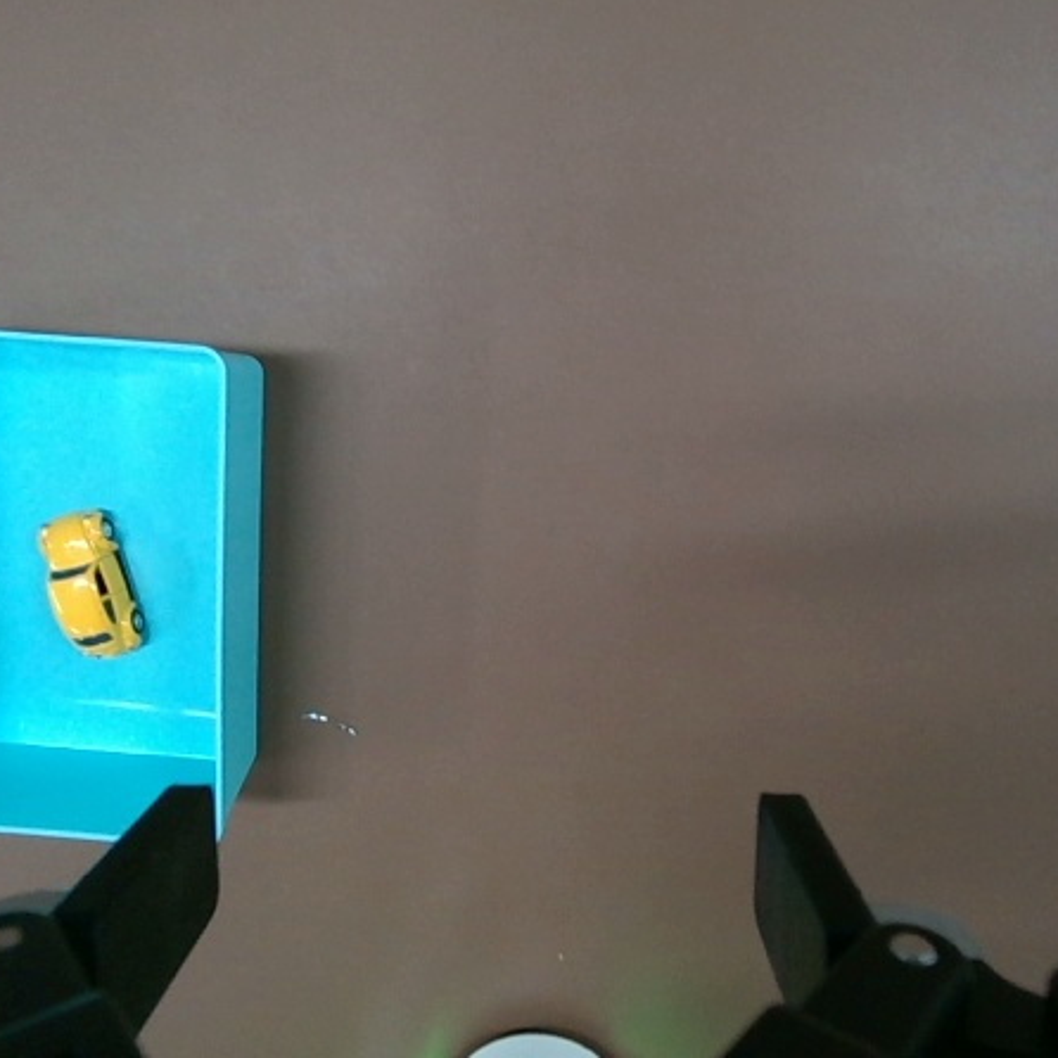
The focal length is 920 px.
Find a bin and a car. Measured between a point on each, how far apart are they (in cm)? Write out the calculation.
Bin: pixel (243, 563), depth ≈ 61.6 cm
Car: pixel (93, 584), depth ≈ 63.6 cm
Offset in the image plane ≈ 11.2 cm
Depth offset = 63.6 - 61.6 = 2.0 cm
Distance = √(offset in the image plane² + depth offset²) = √(11.2² + 2.0²) = 11.4 cm
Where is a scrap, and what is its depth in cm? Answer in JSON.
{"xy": [333, 722], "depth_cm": 68.2}
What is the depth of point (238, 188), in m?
0.61
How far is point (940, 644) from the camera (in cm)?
66.6
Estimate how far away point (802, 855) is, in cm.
12.7
